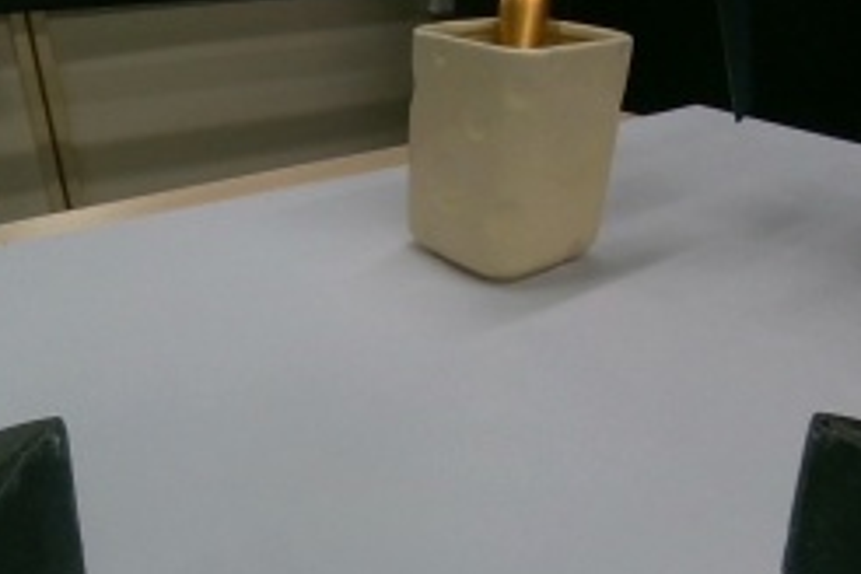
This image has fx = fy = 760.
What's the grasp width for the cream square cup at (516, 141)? Approximately 3.8 inches.
